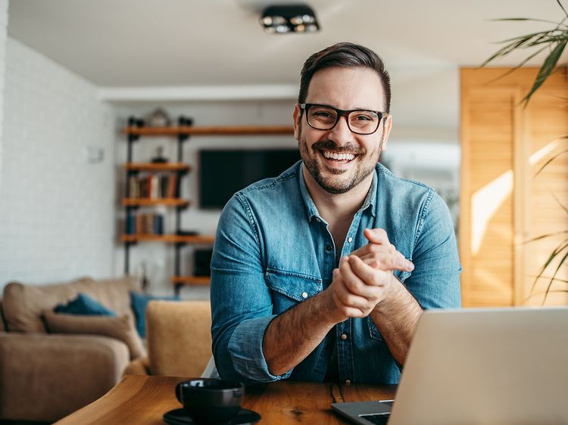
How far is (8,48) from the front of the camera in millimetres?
4285

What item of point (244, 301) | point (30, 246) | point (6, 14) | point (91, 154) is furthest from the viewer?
point (91, 154)

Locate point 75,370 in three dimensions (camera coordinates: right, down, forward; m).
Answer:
(-1.14, 0.87, 3.24)

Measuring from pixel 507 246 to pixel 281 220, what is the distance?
3.93 m

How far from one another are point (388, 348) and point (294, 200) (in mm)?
406

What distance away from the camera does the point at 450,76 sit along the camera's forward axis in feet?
16.8

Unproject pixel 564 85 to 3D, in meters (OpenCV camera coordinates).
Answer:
(2.34, -1.06, 4.91)

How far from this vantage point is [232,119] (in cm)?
616

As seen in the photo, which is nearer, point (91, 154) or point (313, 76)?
point (313, 76)

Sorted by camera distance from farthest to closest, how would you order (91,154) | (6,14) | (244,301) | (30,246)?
(91,154), (30,246), (6,14), (244,301)

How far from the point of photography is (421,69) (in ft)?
16.4

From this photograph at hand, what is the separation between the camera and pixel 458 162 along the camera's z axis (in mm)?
5078

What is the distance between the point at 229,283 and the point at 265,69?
409 centimetres

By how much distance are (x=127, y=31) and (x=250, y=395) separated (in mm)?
3653

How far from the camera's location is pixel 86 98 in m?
5.52

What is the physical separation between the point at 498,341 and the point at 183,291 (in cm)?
557

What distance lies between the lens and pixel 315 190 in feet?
4.71

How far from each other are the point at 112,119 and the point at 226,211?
514cm

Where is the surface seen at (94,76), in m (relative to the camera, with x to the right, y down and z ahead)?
(-1.71, -1.23, 5.31)

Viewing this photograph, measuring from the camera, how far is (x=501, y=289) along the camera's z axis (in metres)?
4.82

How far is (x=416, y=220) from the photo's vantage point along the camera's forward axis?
1.39 m

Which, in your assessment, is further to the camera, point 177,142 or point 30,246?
point 177,142

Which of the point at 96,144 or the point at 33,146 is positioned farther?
the point at 96,144
